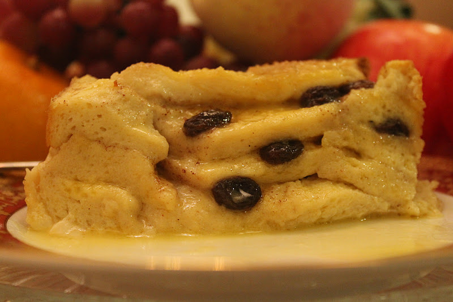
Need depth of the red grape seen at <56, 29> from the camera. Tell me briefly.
The camera is 0.290 metres from the red grape seen at <56, 29>.
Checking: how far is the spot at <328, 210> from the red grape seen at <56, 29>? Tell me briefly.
I'd say 0.153 metres.
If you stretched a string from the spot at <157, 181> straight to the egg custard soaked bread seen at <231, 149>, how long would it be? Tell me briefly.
My estimate is 0.022 metres.
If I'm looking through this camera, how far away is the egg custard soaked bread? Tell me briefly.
About 0.193 metres.
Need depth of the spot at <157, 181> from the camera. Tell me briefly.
I'd say 0.188 metres.
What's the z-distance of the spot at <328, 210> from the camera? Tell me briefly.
Somewhere near 0.191 metres.
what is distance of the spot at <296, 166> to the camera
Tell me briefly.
Its depth is about 0.196 metres.
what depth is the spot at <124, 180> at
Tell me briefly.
About 0.189 metres from the camera.
